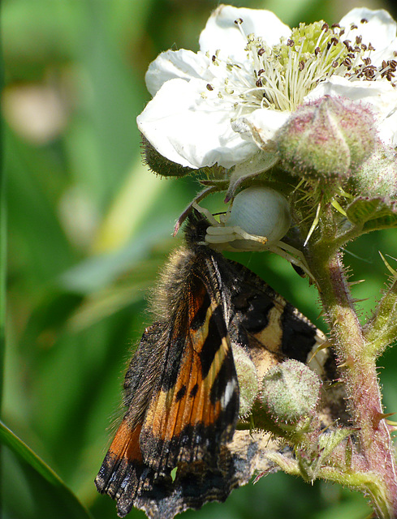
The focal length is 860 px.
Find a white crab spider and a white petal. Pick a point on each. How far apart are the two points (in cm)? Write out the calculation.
White crab spider: pixel (254, 225), depth ≈ 8.3 cm
White petal: pixel (192, 126), depth ≈ 9.1 cm
Difference across the image ≈ 1.2 cm
Depth difference = 9.1 - 8.3 = 0.8 cm
Straight-line distance = sqrt(difference across the image^2 + depth difference^2) = sqrt(1.2^2 + 0.8^2) = 1.4 cm
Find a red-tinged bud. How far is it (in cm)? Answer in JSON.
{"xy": [327, 139], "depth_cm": 7.5}
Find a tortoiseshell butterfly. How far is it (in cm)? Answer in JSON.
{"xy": [196, 383], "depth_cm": 8.4}
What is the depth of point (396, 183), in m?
0.080
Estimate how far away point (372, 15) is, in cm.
10.4
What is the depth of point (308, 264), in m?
0.087
